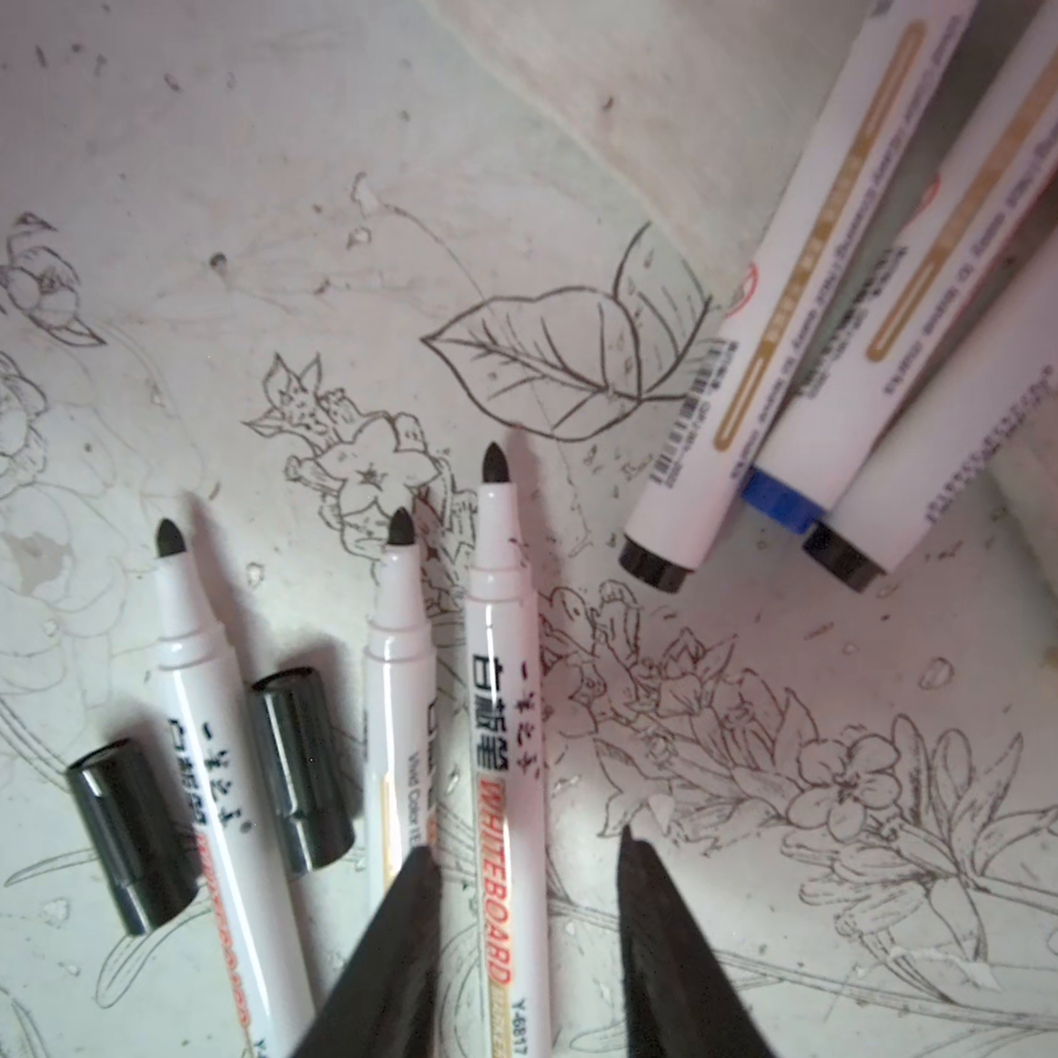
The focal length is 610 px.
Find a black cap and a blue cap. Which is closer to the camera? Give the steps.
Black cap: at (120, 801), depth ~ 12.0 cm
Blue cap: at (770, 494), depth ~ 9.9 cm
Comparison: 9.9 < 12.0
Closer: blue cap
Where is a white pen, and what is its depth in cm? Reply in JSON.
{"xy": [199, 669], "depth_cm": 11.5}
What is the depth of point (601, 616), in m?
0.12
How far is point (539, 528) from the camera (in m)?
0.12
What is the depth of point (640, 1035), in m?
0.09
